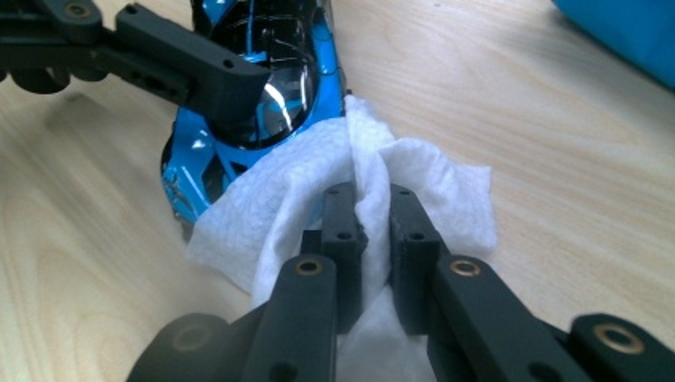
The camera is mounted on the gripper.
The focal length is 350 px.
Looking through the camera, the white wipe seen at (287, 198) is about 8.9 centimeters away.
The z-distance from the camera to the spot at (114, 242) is 13.1 centimeters.
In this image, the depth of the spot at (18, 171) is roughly 16.2 centimeters.
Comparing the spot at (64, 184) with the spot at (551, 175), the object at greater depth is the spot at (64, 184).
